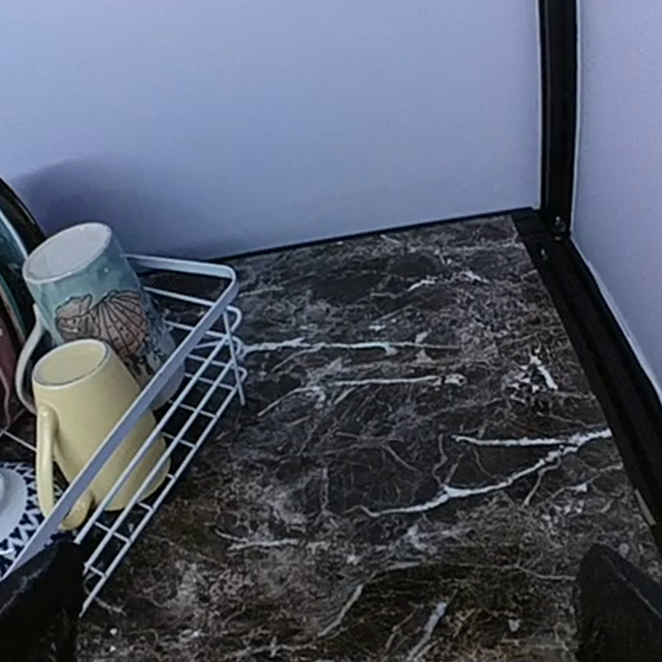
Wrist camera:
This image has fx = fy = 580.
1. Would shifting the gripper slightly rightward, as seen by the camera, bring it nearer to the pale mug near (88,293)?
no
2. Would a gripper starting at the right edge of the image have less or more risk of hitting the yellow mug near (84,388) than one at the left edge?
less
